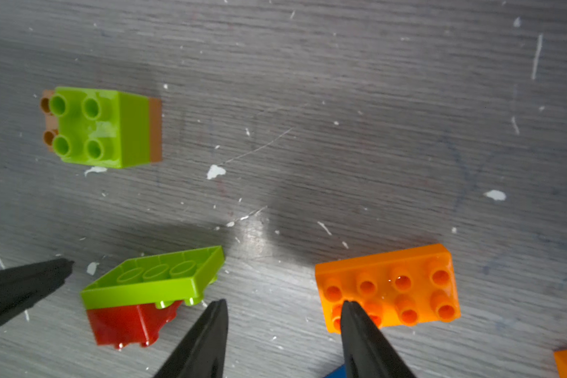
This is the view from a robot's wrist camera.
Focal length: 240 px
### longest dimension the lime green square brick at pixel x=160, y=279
Looks like 6 cm.

